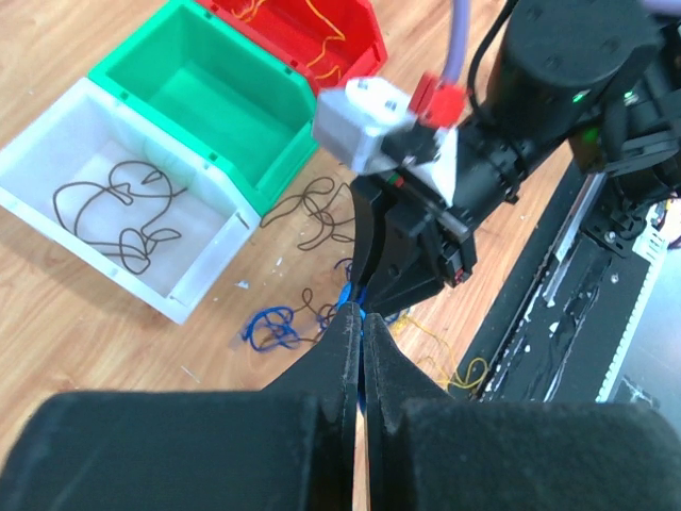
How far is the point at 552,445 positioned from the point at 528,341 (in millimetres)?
508

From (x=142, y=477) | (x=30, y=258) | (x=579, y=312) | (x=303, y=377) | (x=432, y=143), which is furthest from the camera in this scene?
(x=579, y=312)

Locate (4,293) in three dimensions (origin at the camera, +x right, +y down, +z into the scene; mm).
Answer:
(-289, 33, 406)

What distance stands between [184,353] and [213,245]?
104 millimetres

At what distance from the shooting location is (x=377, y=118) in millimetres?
201

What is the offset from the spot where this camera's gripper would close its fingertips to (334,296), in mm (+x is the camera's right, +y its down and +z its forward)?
(-12, 21, 316)

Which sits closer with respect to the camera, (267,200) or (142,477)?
(142,477)

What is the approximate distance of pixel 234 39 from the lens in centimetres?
42.6

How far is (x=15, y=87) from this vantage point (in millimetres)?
455

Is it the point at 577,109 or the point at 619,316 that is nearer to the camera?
the point at 577,109

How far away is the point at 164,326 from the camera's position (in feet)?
1.40

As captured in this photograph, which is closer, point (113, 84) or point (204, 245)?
point (113, 84)

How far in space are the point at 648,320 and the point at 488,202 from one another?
0.40 m

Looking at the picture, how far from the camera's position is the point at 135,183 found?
44.9 cm

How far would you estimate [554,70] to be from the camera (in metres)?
0.21

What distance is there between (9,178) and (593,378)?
587 mm

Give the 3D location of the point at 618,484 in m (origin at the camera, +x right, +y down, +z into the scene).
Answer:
(0.019, 0.015, 0.030)

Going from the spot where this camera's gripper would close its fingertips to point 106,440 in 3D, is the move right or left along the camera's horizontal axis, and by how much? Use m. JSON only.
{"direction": "left", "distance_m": 0.023}

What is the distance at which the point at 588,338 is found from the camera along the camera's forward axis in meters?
0.51

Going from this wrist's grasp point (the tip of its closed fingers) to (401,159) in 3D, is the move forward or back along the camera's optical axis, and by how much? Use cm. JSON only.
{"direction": "forward", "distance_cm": 6.4}

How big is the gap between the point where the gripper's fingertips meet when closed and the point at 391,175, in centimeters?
12.1

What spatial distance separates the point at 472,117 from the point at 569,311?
1.081 feet

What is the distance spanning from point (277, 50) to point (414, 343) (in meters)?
0.31

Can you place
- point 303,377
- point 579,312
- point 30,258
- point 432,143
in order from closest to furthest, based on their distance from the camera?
point 303,377 → point 432,143 → point 30,258 → point 579,312

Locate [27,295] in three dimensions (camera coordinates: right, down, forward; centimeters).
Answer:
(-27.2, 3.5, 40.9)

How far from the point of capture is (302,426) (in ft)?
0.12

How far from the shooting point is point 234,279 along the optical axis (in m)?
0.45
